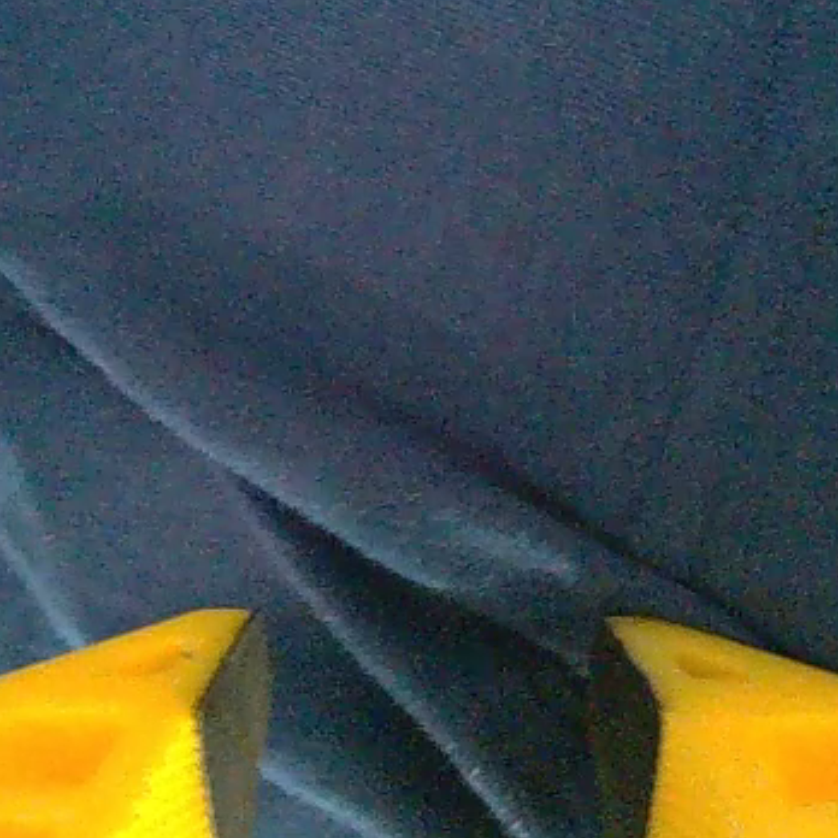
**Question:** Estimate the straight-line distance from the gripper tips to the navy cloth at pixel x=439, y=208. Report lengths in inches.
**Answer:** That's about 1.8 in.

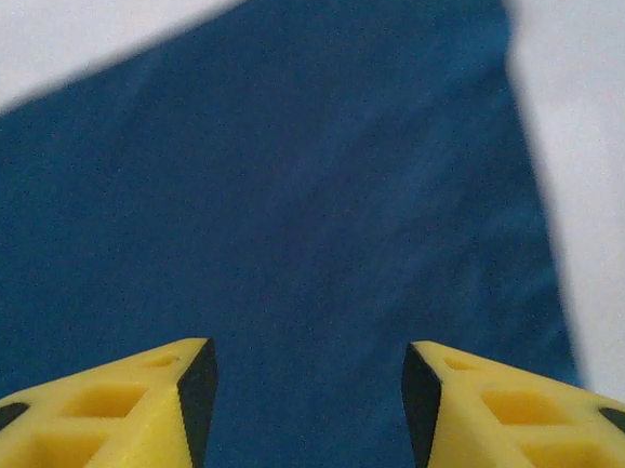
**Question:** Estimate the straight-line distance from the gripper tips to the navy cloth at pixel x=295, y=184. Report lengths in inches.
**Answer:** That's about 4.1 in.

